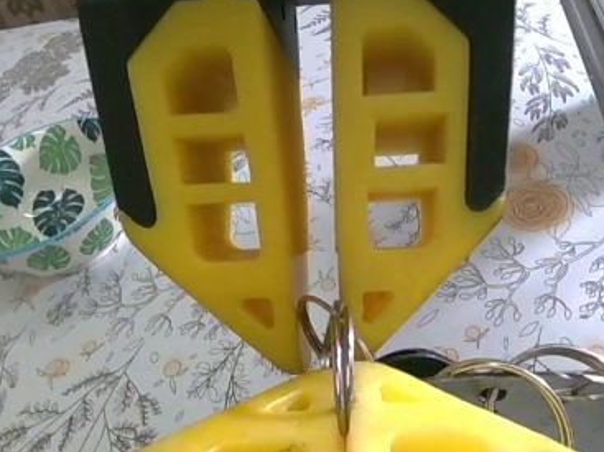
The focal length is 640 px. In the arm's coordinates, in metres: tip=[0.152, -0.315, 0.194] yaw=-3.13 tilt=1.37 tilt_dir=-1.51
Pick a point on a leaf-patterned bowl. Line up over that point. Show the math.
Leaf-patterned bowl: pixel (25, 201)
Spot straight below the gripper: below the picture
Offset right in the picture ≈ -0.246 m
Offset up in the picture ≈ 0.264 m
Picture right, in the arm's axes = (cos(yaw), sin(yaw)) = (cos(-3.13), sin(-3.13)) = (-1.000, -0.012)
Picture up, in the arm's axes = (-sin(yaw), cos(yaw)) = (0.012, -1.000)
Move = offset right × picture right + offset up × picture up = -0.246 × (-1.000, -0.012) + 0.264 × (0.012, -1.000) = (0.249, -0.261) m
New position = tip + move = (0.152, -0.315) + (0.249, -0.261) = (0.401, -0.576) m
Length of the move = √(0.249² + (-0.261)²) = 0.361 m
Already lined up (within 0.02 m)? 0.361 ≥ 0.02, so no
